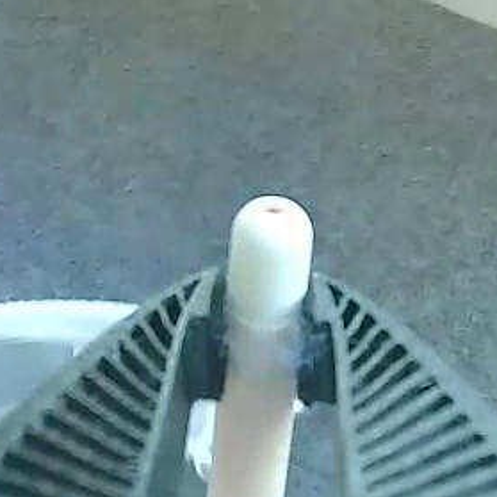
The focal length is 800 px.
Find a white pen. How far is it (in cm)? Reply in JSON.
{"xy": [257, 373], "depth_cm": 12.6}
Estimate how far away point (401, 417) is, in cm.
9.5
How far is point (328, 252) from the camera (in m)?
0.438
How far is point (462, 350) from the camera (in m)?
0.394
